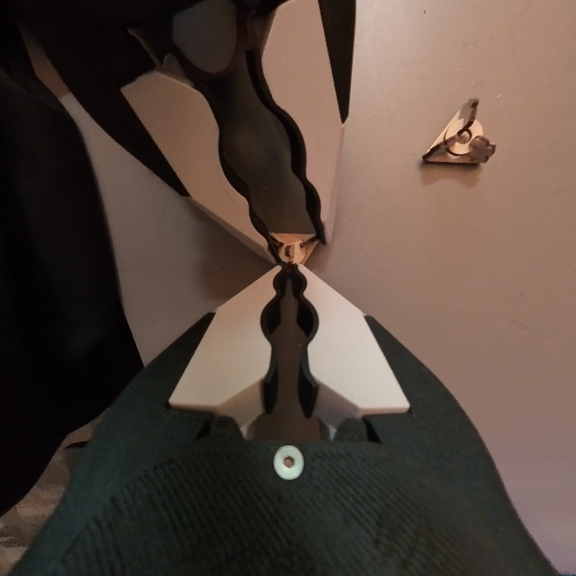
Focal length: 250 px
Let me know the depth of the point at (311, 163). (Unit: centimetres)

11.3

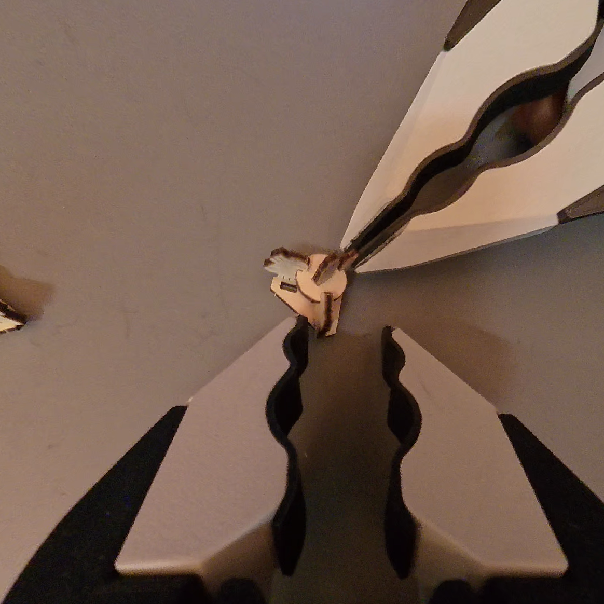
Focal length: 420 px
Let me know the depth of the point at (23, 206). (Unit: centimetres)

15.3

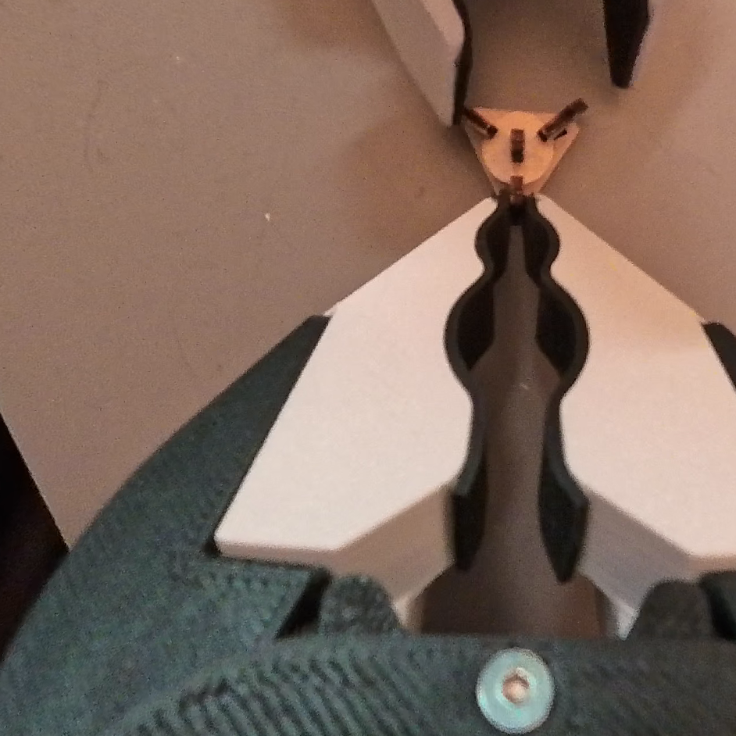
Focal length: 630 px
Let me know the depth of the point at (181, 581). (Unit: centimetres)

7.2

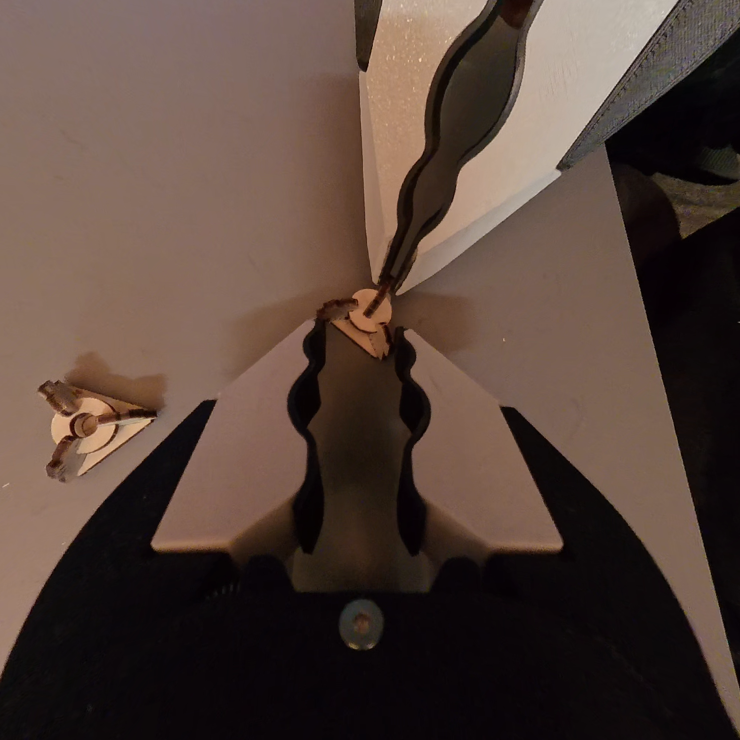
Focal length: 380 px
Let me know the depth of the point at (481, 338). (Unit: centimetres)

17.2

